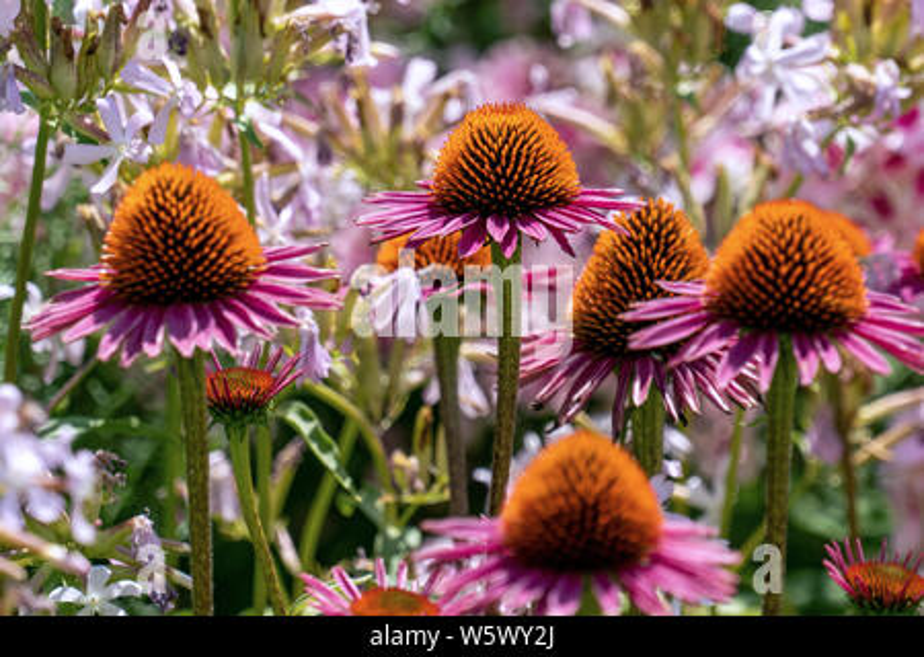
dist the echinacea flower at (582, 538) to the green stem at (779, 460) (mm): 62
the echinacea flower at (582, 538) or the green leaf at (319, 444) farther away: green leaf
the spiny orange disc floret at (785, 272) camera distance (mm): 420
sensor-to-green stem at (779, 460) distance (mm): 418
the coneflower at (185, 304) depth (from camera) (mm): 418
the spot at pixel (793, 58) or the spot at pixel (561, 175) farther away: spot at pixel (793, 58)
